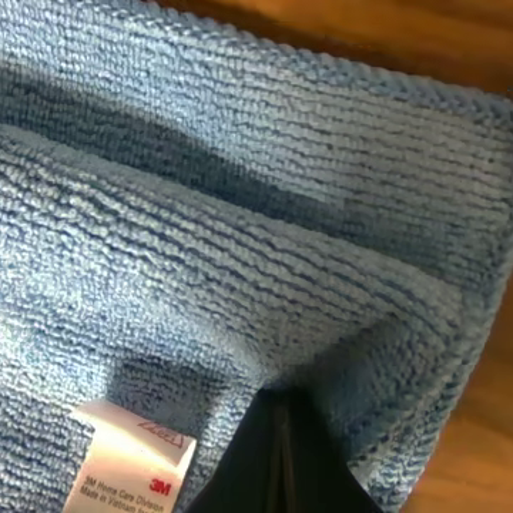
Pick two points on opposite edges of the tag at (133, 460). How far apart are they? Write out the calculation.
True size ≈ 2.3 cm
Opposite edges: (86, 456), (186, 466)
Apparent size = √((186 - 86)² + (466 - 456)²) = 100 px
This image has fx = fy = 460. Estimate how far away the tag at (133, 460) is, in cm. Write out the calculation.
Distance from the camera = focal length · true size / apparent size = 460 · 2.3 / 100 = 10.6 cm
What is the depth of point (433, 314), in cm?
8.0
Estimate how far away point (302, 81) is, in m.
0.077
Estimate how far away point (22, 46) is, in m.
0.084
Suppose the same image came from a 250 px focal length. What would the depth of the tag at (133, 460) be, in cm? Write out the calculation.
Distance from the camera = focal length · true size / apparent size = 250 · 2.3 / 100 = 5.8 cm
